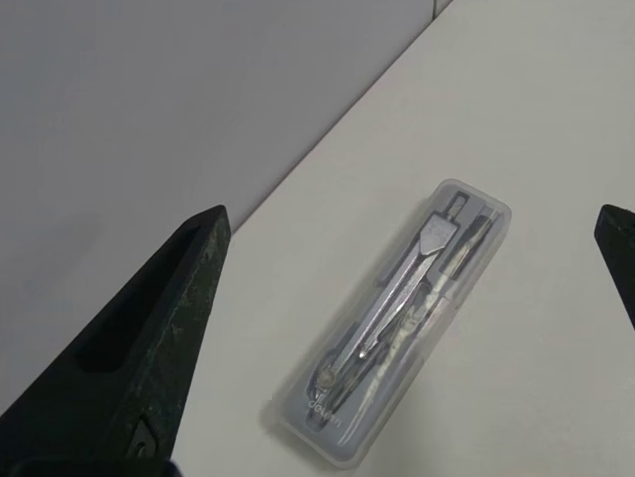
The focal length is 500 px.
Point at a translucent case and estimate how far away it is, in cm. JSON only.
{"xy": [349, 386], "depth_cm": 20.7}
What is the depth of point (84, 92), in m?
0.15
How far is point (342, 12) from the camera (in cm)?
24.3
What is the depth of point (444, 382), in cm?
21.1
